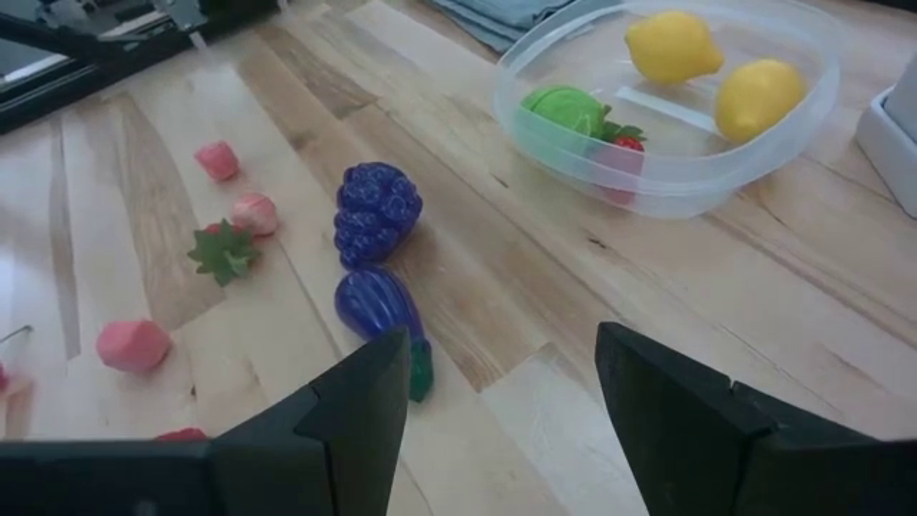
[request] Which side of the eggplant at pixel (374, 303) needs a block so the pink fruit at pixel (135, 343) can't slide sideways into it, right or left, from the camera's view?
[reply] left
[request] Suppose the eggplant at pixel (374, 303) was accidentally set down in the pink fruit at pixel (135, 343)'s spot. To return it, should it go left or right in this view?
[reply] right
